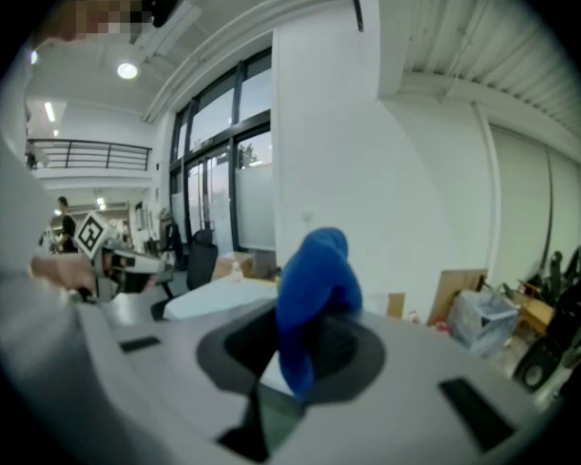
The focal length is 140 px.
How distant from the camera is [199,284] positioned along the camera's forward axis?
1234 millimetres

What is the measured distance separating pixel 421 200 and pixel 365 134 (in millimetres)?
778

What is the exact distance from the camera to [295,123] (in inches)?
52.61

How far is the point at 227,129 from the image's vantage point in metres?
2.054

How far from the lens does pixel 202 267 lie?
1260 mm

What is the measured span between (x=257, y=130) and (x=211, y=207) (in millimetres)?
1643

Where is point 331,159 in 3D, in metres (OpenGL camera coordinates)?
(0.390, 0.701, -1.244)

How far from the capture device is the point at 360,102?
1.009m

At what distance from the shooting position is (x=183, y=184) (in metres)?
2.856

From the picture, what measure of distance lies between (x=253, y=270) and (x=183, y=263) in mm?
2473

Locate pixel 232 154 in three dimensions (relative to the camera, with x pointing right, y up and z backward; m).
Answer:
(-0.980, 1.304, -2.124)

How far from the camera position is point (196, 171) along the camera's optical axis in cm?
268.6

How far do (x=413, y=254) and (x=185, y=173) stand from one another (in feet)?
14.336

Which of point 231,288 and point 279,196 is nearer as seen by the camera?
point 231,288

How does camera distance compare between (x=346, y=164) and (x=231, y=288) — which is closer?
(x=231, y=288)

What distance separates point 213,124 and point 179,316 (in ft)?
11.090

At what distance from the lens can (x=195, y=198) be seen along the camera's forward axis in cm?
277.3

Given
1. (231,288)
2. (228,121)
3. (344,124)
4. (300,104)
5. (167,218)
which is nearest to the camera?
(231,288)

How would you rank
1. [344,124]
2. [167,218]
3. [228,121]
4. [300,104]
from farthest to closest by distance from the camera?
1. [167,218]
2. [228,121]
3. [300,104]
4. [344,124]

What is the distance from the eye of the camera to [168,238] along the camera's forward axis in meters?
2.482

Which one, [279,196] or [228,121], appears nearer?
[279,196]

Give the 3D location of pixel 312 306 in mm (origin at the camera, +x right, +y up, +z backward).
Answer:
(12, -41, -74)

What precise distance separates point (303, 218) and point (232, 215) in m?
1.390
